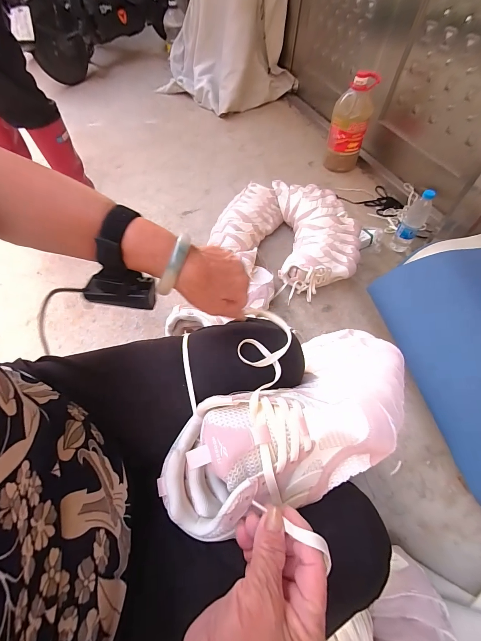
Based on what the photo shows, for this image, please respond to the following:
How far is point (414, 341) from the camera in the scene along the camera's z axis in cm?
71.0

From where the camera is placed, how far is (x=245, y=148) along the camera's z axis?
143.0 cm

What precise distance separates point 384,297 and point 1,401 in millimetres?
747

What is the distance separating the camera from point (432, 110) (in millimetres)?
1004

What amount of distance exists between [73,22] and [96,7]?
159 millimetres

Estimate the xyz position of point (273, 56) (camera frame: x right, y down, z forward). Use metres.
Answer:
(0.180, -1.443, 1.596)

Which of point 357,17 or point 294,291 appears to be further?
point 357,17

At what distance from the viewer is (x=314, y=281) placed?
88.8cm

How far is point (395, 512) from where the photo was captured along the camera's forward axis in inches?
25.11

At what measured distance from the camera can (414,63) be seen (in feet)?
3.427

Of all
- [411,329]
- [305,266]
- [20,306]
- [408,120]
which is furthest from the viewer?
[408,120]

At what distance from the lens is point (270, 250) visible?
1050 mm

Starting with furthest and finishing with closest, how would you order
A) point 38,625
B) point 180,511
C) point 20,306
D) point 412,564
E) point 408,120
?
point 408,120 > point 20,306 > point 412,564 > point 180,511 > point 38,625

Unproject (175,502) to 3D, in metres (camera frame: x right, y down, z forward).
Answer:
(-0.058, 0.163, 0.262)

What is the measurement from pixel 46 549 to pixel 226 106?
1.847 m

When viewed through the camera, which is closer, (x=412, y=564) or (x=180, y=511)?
(x=180, y=511)

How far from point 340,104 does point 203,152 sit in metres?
0.655

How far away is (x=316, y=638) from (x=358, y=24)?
172.2 cm

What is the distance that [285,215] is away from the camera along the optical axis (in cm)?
103.5

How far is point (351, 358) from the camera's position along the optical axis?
1.310ft

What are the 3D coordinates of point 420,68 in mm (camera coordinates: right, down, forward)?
(633, -886, 1030)

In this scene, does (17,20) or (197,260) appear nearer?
(197,260)

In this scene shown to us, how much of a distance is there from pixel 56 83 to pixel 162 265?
221.4cm
